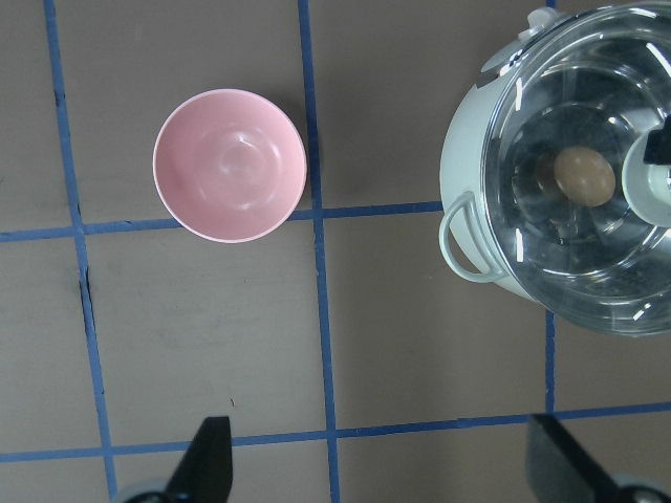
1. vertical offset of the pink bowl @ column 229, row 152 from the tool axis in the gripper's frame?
0.12 meters up
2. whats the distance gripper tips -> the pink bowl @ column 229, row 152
Approx. 0.36 meters
